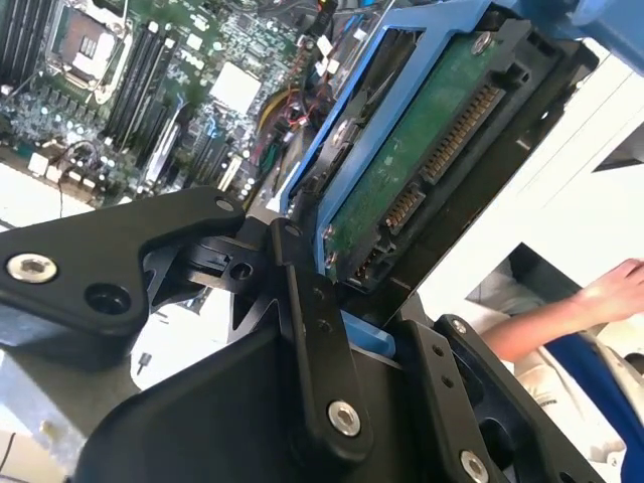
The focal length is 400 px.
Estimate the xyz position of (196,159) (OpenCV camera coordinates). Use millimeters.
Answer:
(-160, -103, 514)

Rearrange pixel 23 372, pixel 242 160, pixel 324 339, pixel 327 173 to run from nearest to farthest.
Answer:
pixel 23 372, pixel 324 339, pixel 327 173, pixel 242 160

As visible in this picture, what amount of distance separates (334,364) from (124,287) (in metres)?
0.04

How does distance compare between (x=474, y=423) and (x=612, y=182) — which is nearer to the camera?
(x=474, y=423)

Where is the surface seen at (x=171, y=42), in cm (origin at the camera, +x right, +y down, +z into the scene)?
(-16.8, -22.2, 44.6)

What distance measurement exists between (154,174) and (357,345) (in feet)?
1.39

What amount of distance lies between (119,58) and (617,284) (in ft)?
3.04

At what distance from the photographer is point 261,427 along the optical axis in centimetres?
6.7

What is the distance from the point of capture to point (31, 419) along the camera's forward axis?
63 mm

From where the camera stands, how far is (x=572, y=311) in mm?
836

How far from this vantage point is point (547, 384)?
34.02 inches

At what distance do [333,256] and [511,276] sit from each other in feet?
3.32

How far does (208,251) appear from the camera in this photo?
106mm

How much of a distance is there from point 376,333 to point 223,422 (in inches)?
2.09

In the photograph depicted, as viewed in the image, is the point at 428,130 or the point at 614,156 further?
the point at 614,156

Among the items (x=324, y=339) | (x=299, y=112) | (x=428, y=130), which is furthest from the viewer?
(x=299, y=112)

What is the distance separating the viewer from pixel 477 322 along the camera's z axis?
96.4 cm

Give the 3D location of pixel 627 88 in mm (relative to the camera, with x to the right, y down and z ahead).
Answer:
(384, -190, 494)

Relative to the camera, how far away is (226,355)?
2.99 inches

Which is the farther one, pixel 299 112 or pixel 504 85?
pixel 299 112

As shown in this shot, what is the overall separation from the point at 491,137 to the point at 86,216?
9.0 centimetres

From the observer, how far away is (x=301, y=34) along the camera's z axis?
45.0 cm

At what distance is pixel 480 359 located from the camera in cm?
10.9
